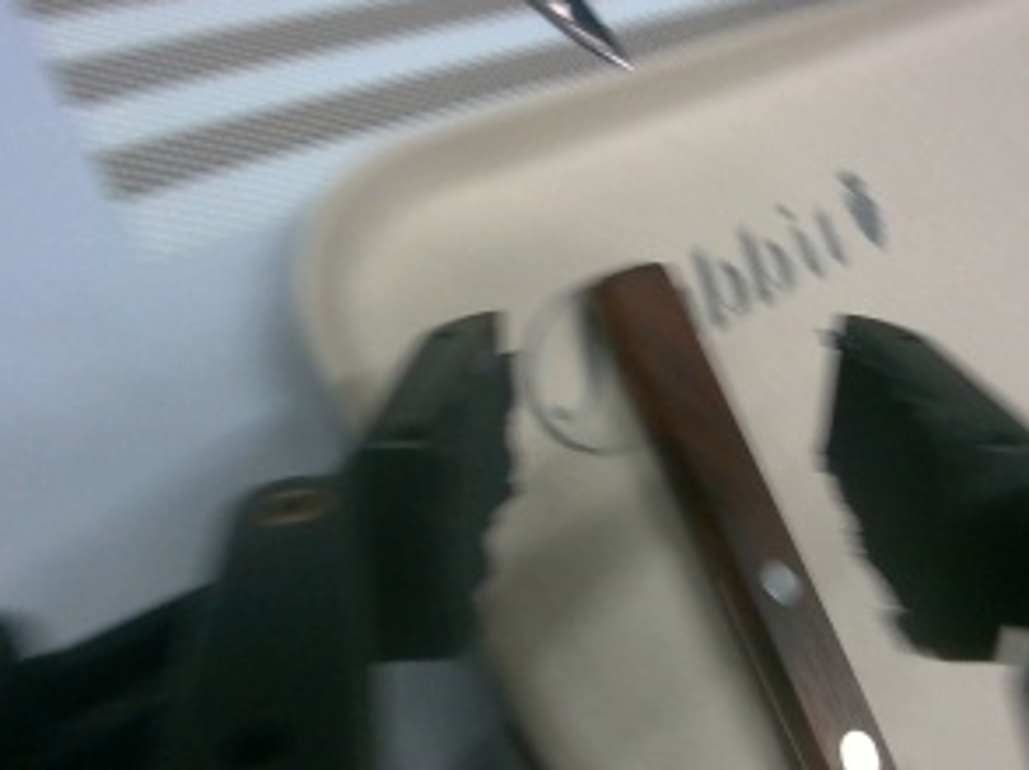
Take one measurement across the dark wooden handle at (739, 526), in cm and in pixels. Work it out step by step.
True size ≈ 1.5 cm
Edge pixels: (697, 546), (776, 510)
Apparent size = √((776 - 697)² + (546 - 510)²) = 87 px
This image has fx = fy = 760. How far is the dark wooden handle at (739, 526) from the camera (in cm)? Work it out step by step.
Distance = focal length × true size / apparent size = 760 × 1.5 / 87 = 13.1 cm
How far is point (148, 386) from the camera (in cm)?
12.1
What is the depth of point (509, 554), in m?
0.122
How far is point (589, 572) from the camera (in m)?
0.124
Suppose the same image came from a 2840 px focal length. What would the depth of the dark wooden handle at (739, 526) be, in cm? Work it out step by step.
Distance = focal length × true size / apparent size = 2840 × 1.5 / 87 = 49.0 cm
